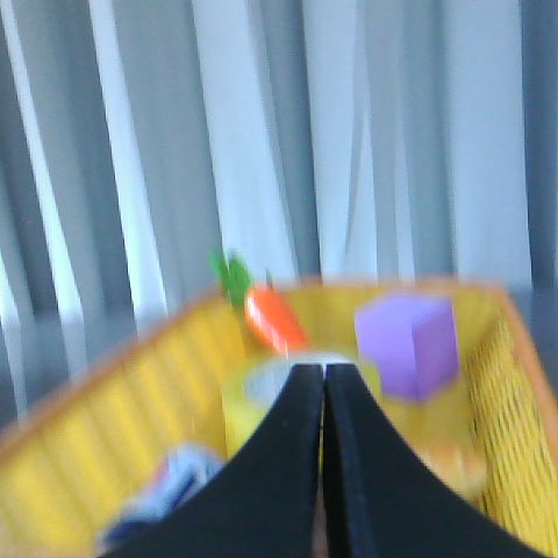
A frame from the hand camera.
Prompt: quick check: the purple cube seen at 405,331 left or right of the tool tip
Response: right

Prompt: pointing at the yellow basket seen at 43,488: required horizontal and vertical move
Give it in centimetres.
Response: left by 15.7 centimetres, then down by 15.4 centimetres

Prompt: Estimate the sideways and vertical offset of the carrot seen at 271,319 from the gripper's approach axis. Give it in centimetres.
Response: left by 5.4 centimetres, then down by 16.2 centimetres

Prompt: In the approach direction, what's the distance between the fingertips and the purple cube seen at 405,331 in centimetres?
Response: ~30.3 centimetres

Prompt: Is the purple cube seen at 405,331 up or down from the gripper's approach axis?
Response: down

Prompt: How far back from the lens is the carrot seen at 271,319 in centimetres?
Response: ~53.2 centimetres

